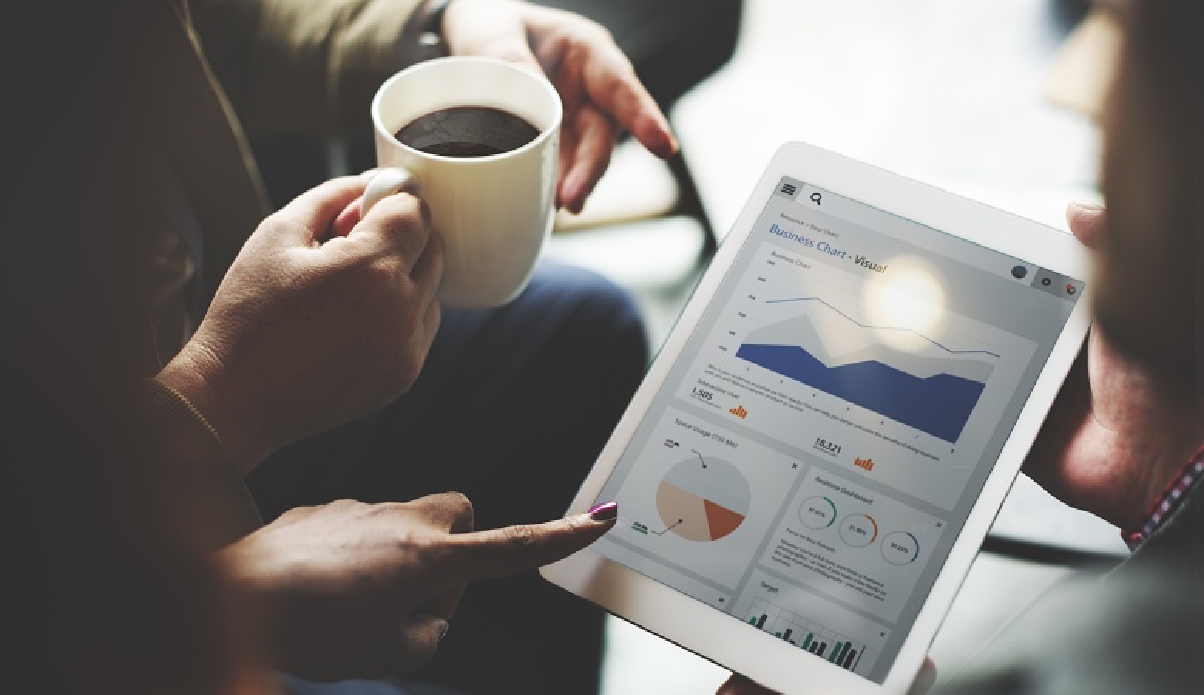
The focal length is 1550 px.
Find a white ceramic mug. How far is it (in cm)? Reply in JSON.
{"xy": [474, 189], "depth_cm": 66.0}
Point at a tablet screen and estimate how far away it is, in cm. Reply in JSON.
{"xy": [834, 423], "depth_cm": 66.2}
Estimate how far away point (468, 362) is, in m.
0.804
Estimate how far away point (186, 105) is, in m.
0.725
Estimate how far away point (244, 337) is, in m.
0.654
